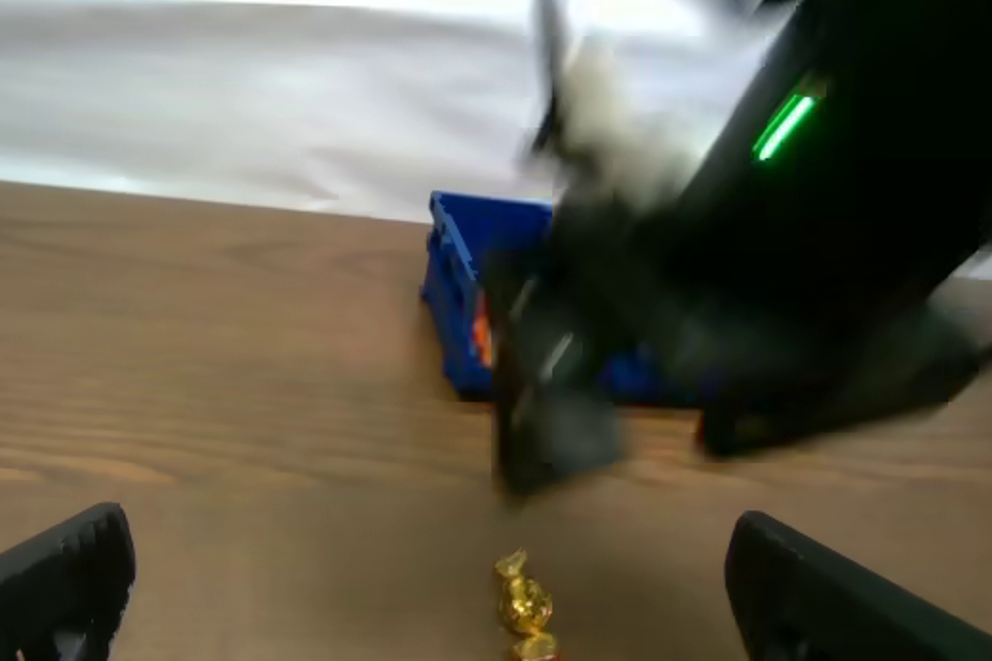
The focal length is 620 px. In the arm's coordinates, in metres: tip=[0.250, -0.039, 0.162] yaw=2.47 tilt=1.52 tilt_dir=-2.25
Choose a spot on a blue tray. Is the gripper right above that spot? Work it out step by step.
Blue tray: pixel (482, 223)
Going straight down, the gripper lands: below the image
Offset right in the image ≈ 0.042 m
Offset up in the image ≈ 0.396 m
Image right, in the arm's axes = (cos(yaw), sin(yaw)) = (cos(2.47), sin(2.47)) = (-0.783, 0.622)
Image up, in the arm's axes = (-sin(yaw), cos(yaw)) = (-0.622, -0.783)
Move = offset right * image right + offset up * image up = 0.042 * (-0.783, 0.622) + 0.396 * (-0.622, -0.783) = (-0.279, -0.284) m
Target = tip + move = (0.250, -0.039) + (-0.279, -0.284) = (-0.029, -0.323) m
Length of the move = sqrt((-0.279)^2 + (-0.284)^2) = 0.398 m
Lined up (within 0.02 m)? 0.398 >= 0.02, so no
